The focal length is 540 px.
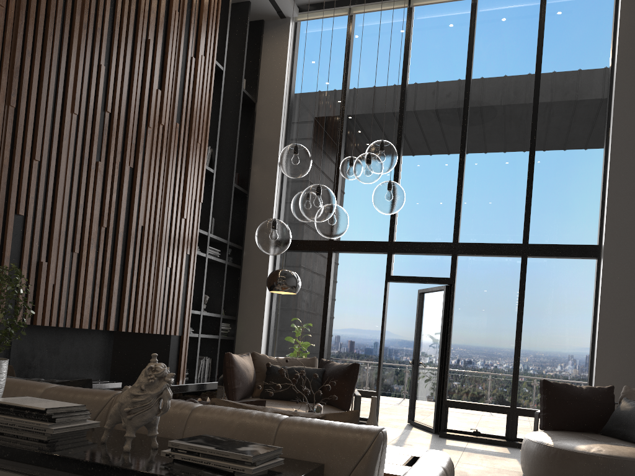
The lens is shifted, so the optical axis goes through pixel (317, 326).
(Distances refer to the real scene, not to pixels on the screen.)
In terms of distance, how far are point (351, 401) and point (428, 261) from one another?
2667mm

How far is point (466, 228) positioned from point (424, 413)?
2565 millimetres

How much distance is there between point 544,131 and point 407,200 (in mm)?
1888

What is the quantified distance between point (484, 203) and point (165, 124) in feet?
13.3

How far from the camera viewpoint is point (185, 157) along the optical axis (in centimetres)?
614

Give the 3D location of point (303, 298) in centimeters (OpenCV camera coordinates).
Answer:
(-20, -40, 787)

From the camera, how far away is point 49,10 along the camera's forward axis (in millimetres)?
4281

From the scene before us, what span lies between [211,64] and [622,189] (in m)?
5.07

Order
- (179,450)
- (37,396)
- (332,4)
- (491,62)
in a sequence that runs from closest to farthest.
(179,450) → (37,396) → (491,62) → (332,4)

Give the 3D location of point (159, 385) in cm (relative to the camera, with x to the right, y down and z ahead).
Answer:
(-46, 17, 156)

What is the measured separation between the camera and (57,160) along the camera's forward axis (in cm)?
448

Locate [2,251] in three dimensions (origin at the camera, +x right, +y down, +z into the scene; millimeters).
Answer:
(-2361, -562, 4064)

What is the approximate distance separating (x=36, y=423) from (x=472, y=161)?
22.1ft

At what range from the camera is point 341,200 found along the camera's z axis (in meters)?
7.76

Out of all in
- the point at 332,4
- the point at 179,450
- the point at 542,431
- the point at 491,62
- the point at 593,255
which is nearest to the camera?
the point at 179,450

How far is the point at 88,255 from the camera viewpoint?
4866 millimetres

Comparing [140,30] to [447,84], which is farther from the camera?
[447,84]

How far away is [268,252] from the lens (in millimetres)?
3518

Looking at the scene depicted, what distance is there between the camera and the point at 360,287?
7590 mm

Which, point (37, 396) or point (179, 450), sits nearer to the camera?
point (179, 450)

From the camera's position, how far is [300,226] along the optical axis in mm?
7949

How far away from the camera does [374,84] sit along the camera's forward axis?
769cm

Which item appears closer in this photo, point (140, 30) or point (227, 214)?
point (140, 30)
